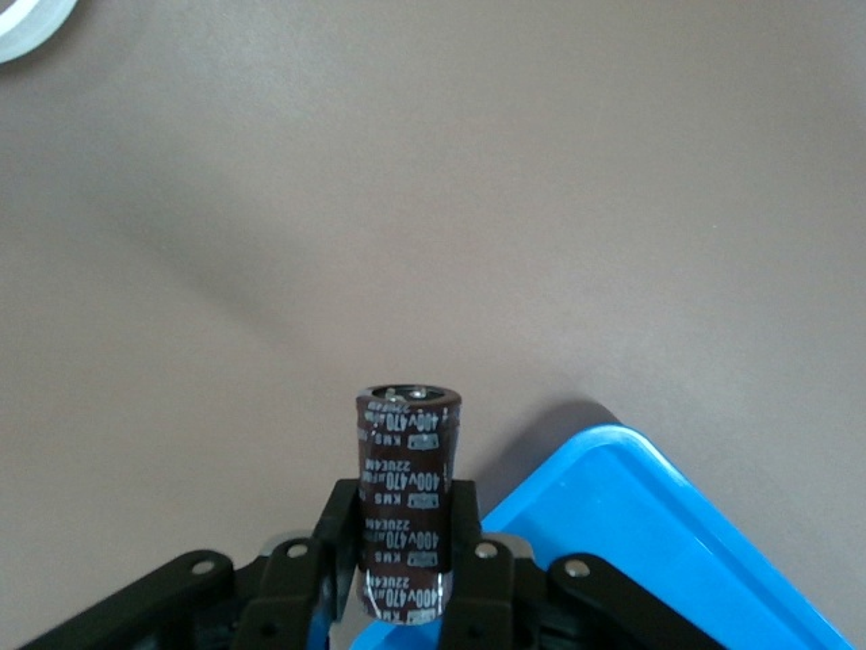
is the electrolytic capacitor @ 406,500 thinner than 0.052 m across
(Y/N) Y
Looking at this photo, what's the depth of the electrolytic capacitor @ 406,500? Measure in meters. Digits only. 0.143
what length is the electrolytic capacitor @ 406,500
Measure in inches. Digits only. 2.6
